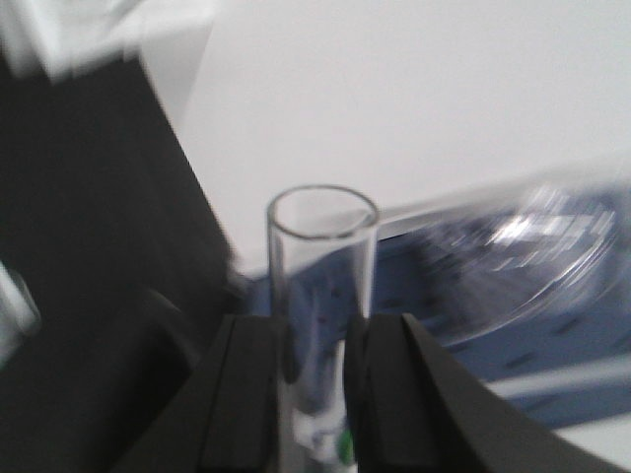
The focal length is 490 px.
The depth of the spot at pixel column 589, row 44 is 56.9 centimeters.
The depth of the spot at pixel column 614, row 81 is 58.5 centimeters.
The spot at pixel column 353, row 121 lies at a distance from the spot at pixel column 56, row 315 of about 41.3 centimeters.
In the real scene, the spot at pixel column 614, row 81 and the spot at pixel column 505, row 186 are separated by 17.1 centimeters, point to point.
From the lens, the spot at pixel column 393, row 326 is about 9.8 centimeters away.
Seen from the camera, the spot at pixel column 505, row 186 lies at a depth of 63.0 centimeters.
Of the pair the spot at pixel column 56, row 315 and the spot at pixel column 570, row 21, the one farther out is the spot at pixel column 570, row 21.
